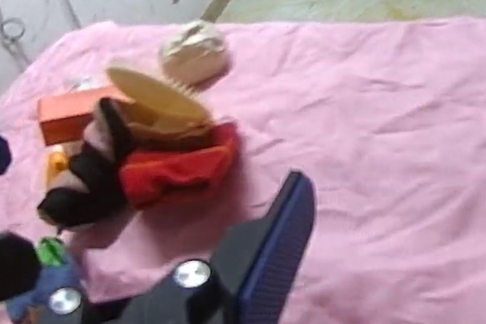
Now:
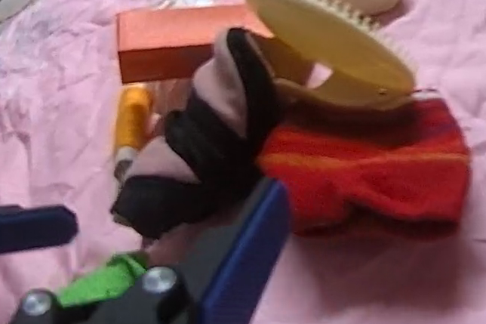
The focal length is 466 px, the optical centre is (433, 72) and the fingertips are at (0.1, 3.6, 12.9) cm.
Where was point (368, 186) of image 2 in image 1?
[169, 171]
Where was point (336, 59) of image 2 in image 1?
[165, 106]
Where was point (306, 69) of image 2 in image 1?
[154, 118]
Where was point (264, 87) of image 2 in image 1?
[122, 128]
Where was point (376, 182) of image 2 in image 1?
[173, 168]
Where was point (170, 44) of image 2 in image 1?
[70, 115]
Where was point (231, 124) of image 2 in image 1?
[104, 154]
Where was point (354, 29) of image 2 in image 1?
[163, 84]
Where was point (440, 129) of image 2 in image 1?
[224, 137]
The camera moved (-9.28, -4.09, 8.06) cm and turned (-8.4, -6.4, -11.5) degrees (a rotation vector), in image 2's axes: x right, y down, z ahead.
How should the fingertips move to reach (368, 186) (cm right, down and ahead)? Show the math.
Same point in image 1: (169, 171)
Lens distortion: too large to triangulate
Depth ≈ 13.6 cm
Right of the camera = (x - centre x) · depth / focal length = (368 - 433) · 13.6 / 466 = -1.9 cm
Down from the camera = (y - centre y) · depth / focal length = (186 - 72) · 13.6 / 466 = 3.3 cm
Offset = (right, down, depth) - fingertips = (-1.9, 3.3, 13.6) - (0.1, 3.6, 12.9) = (-2.0, -0.3, 0.7) cm
Between the fingers? maybe
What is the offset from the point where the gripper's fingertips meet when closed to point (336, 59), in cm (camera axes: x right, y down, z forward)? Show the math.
Same point in image 1: (165, 106)
Lens distortion: too large to triangulate
Depth ≈ 17.1 cm
Right of the camera = (x - centre x) · depth / focal length = (336 - 433) · 17.1 / 466 = -3.6 cm
Down from the camera = (y - centre y) · depth / focal length = (59 - 72) · 17.1 / 466 = -0.5 cm
Offset = (right, down, depth) - fingertips = (-3.6, -0.5, 17.1) - (0.1, 3.6, 12.9) = (-3.7, -4.1, 4.2) cm
Between the fingers? no
